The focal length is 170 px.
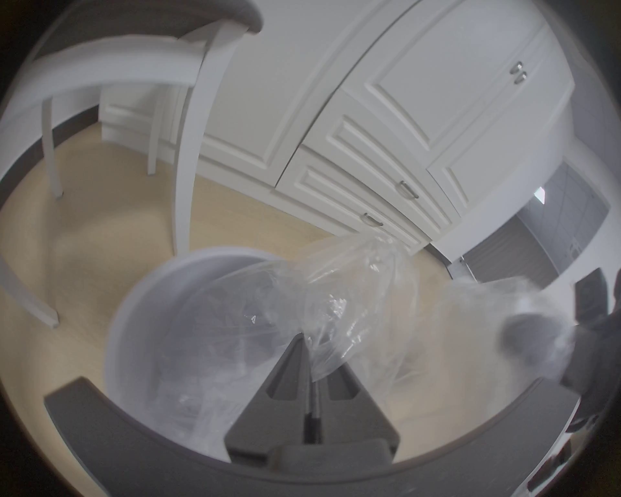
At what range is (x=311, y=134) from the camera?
0.412 m

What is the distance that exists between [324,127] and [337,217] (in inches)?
13.47

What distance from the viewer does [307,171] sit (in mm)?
511

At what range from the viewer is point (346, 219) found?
665 mm

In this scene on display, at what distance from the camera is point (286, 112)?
371 millimetres

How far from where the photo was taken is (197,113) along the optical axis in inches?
4.73

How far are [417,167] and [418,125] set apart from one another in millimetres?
139

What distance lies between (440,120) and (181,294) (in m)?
0.720

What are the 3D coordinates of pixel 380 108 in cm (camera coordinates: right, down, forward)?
(19.2, -38.6, 35.3)

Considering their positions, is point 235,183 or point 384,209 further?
point 384,209

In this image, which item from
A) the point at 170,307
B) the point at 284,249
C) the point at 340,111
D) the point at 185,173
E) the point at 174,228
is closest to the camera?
the point at 170,307

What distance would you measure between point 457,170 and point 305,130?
0.577 metres

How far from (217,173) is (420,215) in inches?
31.67

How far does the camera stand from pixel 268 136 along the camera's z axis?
16.59 inches

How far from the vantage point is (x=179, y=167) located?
0.157 meters

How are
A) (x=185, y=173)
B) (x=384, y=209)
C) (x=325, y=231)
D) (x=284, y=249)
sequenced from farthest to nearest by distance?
(x=325, y=231), (x=384, y=209), (x=284, y=249), (x=185, y=173)

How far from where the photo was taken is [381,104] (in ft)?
1.129

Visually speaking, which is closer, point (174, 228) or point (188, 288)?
point (188, 288)

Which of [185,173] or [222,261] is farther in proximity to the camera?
[185,173]

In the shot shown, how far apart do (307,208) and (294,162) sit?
0.617ft

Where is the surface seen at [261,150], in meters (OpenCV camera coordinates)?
(-0.149, -0.300, 0.452)

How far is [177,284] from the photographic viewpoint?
12.5 centimetres

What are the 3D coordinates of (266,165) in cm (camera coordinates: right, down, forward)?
(-14.0, -26.6, 49.1)
